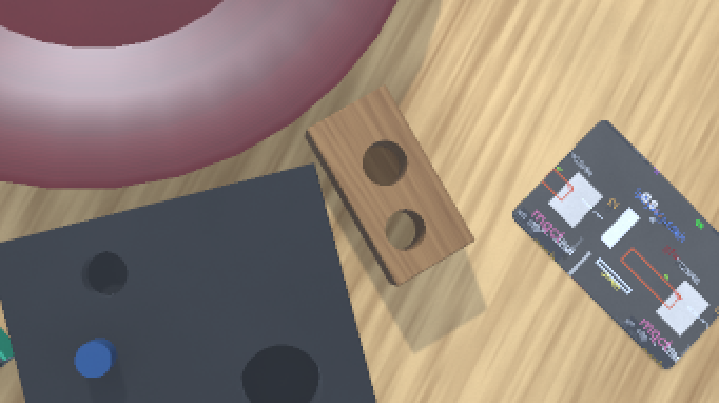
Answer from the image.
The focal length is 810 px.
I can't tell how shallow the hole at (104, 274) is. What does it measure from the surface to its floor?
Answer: 0.4 inches
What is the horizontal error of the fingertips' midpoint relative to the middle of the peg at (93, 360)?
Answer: 2.1 inches
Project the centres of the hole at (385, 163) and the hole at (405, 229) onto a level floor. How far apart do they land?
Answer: 1.0 inches
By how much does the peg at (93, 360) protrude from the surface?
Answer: 0.4 inches
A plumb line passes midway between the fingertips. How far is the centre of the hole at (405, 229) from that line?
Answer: 3.5 inches
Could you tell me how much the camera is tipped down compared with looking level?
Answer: 83°
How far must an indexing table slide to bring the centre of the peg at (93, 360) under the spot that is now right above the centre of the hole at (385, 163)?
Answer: 4.6 inches
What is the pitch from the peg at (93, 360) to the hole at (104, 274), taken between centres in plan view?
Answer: 1.1 inches
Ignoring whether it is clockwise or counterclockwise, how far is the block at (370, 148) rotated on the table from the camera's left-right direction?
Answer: 60°
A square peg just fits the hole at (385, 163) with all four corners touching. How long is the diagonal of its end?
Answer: 0.6 inches
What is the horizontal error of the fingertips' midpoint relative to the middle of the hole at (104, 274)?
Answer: 2.8 inches
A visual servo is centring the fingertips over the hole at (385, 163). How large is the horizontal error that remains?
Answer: 4.1 inches
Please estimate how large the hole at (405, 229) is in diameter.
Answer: 0.6 inches
